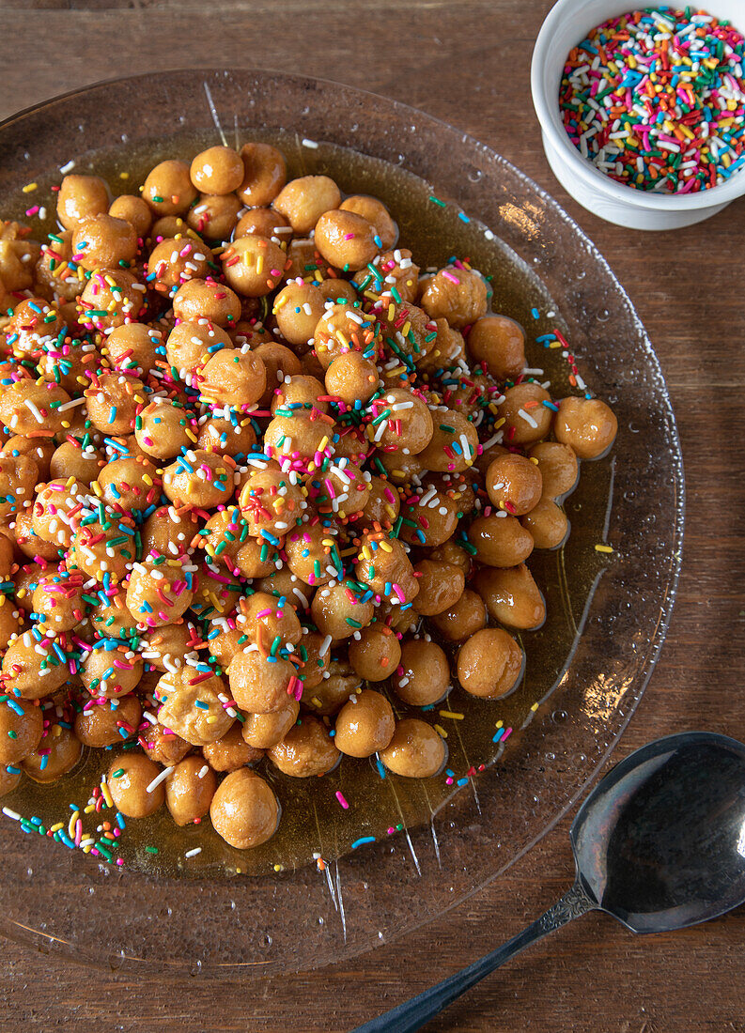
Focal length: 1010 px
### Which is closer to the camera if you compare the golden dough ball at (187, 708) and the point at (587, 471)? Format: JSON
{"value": "golden dough ball at (187, 708)"}

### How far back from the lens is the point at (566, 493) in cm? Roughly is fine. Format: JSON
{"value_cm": 29}

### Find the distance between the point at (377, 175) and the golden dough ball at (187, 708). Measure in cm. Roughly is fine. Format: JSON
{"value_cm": 17}

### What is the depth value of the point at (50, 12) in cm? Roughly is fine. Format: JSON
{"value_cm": 33}

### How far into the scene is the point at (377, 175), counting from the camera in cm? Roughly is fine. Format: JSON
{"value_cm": 30}

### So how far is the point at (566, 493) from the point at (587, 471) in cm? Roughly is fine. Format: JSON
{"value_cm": 1}

